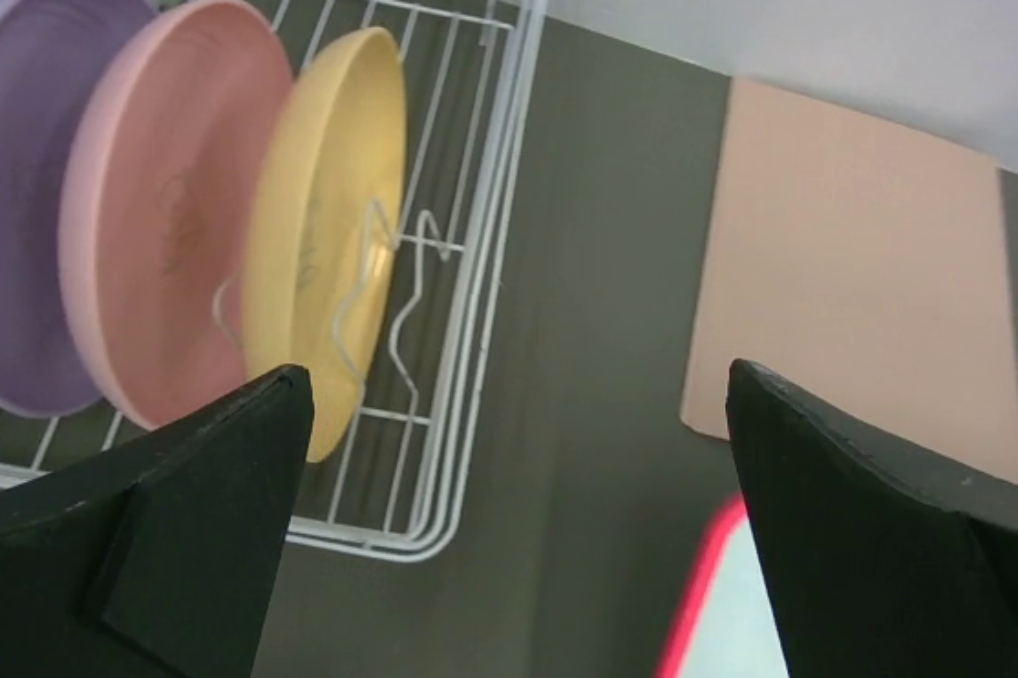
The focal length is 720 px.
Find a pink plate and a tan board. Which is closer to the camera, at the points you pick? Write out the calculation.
Pink plate: pixel (180, 117), depth ~ 29.7 cm
Tan board: pixel (854, 276), depth ~ 52.1 cm
Depths: 29.7 < 52.1
Answer: pink plate
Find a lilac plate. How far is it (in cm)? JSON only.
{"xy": [13, 81], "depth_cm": 27.1}
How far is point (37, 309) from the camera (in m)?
0.31
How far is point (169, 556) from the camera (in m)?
0.09
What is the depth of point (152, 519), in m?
0.09
